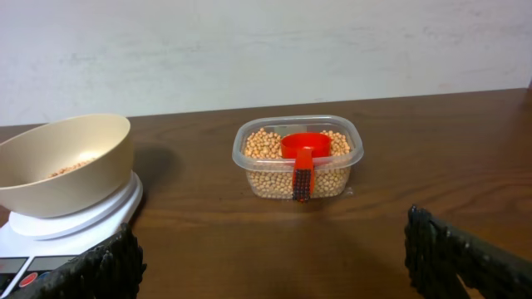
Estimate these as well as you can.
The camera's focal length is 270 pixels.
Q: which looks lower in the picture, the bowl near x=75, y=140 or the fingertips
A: the fingertips
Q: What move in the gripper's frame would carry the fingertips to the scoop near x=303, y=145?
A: right 51 mm; down 73 mm; forward 252 mm
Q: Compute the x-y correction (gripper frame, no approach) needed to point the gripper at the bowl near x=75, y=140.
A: left 280 mm; down 83 mm
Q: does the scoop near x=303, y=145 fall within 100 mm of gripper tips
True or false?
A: false
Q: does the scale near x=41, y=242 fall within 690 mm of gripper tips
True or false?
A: true
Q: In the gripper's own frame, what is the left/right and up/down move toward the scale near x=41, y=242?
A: left 246 mm; down 147 mm
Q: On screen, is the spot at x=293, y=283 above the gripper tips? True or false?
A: false
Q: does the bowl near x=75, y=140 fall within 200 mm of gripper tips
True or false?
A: false
